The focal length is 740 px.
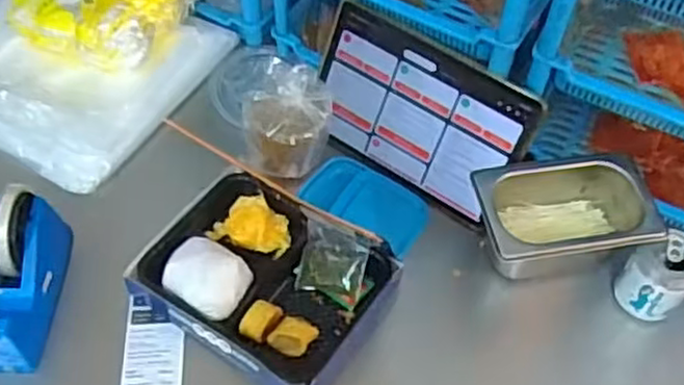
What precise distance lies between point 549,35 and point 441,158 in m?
0.187

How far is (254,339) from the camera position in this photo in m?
0.716

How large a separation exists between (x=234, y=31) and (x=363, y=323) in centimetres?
42.8

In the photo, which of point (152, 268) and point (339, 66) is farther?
point (339, 66)

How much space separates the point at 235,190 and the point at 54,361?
1.359 feet

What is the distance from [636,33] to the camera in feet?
2.632

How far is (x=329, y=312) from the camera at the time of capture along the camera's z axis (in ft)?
2.491

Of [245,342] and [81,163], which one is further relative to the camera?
[81,163]

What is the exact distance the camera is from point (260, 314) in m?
0.722

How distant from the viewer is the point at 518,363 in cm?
83.4

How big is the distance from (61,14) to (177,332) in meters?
0.408

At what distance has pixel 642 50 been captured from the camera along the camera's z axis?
2.583 feet

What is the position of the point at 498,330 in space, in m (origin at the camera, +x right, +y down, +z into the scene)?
(0.178, 0.156, 0.832)

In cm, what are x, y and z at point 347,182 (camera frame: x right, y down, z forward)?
(0.7, -1.1, 83.2)

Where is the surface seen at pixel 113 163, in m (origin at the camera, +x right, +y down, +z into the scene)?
(-0.255, -0.032, 0.836)

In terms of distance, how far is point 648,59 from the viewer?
779 millimetres

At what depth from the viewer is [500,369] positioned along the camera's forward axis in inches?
33.22

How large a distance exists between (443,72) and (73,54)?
1.435 ft

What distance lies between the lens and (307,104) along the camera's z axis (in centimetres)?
77.4

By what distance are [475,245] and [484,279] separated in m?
0.041

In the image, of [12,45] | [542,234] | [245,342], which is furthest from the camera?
[12,45]

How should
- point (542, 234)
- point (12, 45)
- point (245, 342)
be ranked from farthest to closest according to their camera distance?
point (12, 45) → point (542, 234) → point (245, 342)

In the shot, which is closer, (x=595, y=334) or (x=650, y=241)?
(x=650, y=241)
